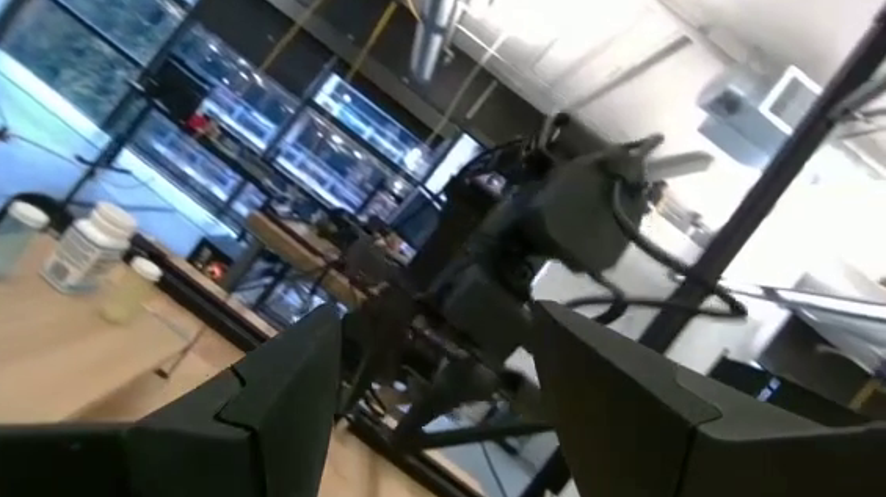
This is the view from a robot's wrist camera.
[INFO] left or right the blue-lidded bottle at column 27, row 218: Left.
[INFO] the blue-lidded bottle at column 27, row 218 depth: 40.1 cm.
